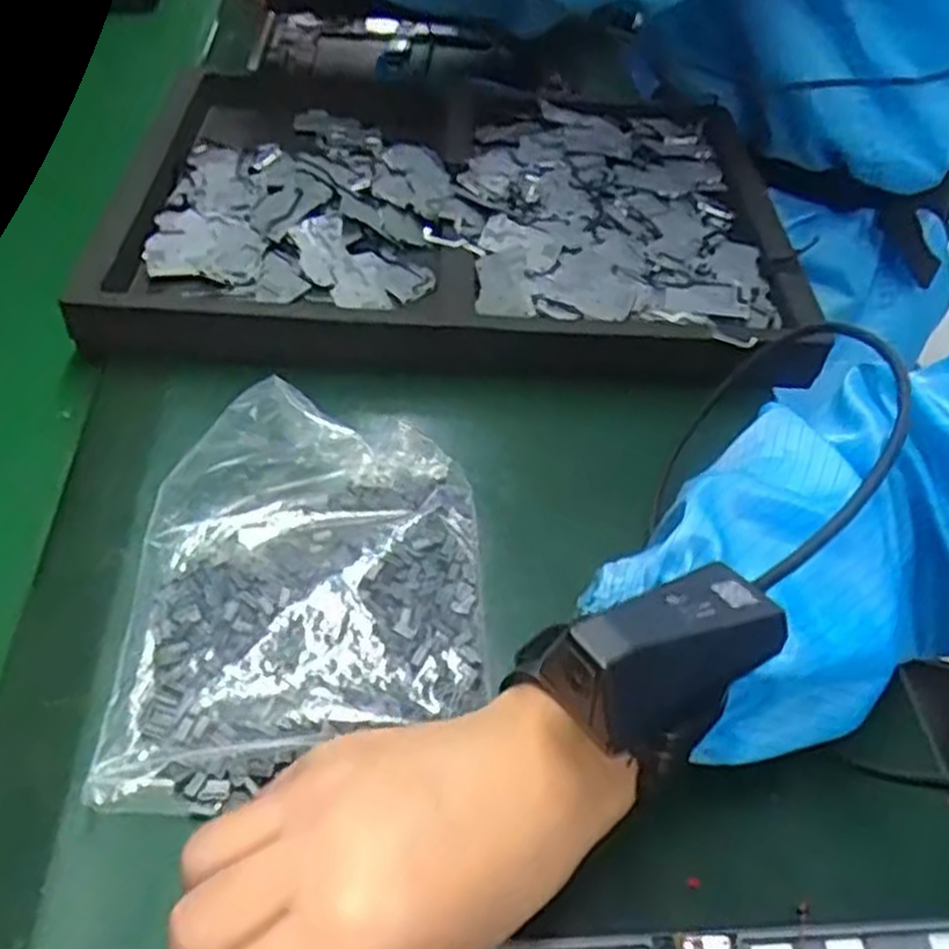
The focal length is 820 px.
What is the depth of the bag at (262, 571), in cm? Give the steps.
Endpoints: (264, 377), (262, 786)
True span ≈ 18.1 cm
Apparent span = √((264 − 262)² + (786 − 377)²) = 409 px
Distance from the camera = focal length × true span / apparent span = 820 × 18.1 / 409 = 36.3 cm
